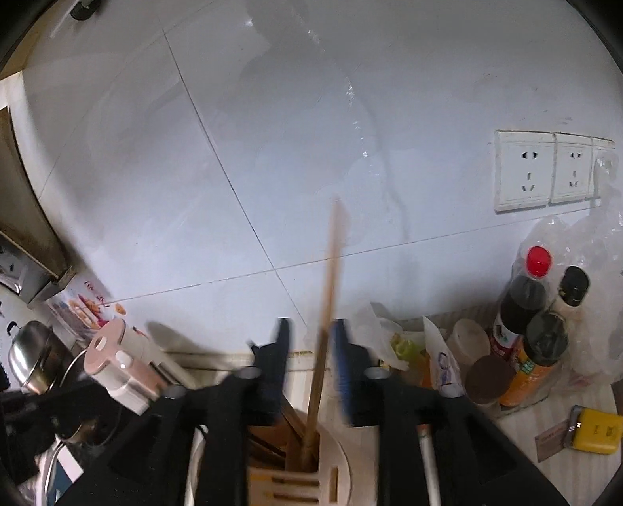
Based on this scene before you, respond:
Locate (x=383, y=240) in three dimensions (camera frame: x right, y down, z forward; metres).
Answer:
(0.088, -0.016, 0.289)

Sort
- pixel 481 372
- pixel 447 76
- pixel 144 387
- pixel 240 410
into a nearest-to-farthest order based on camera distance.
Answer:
pixel 240 410 < pixel 447 76 < pixel 481 372 < pixel 144 387

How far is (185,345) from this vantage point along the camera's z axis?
50.8 cm

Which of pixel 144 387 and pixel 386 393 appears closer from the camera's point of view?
pixel 386 393

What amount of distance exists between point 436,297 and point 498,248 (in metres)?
0.124

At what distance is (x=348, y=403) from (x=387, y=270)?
10.28 inches

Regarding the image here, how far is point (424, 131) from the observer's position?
207 mm

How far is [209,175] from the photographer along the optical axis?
25.9 cm

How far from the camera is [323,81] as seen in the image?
0.625ft

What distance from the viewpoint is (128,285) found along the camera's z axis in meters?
0.401

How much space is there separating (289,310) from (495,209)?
337 mm

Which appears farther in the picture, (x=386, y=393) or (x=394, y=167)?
(x=394, y=167)

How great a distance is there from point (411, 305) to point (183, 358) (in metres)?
0.567

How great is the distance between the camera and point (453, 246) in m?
0.281

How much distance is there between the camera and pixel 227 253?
324 millimetres

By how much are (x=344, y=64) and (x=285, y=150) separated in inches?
4.32

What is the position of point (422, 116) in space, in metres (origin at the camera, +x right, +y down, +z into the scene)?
(0.111, -0.138, 0.198)

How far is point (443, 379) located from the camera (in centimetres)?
22.3

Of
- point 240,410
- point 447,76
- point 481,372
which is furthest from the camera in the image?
point 481,372

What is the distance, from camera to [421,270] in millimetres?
309

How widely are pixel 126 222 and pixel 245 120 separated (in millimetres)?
258

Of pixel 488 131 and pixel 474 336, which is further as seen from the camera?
pixel 474 336

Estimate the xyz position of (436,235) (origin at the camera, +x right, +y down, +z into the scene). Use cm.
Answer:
(15.6, -2.4, 27.5)
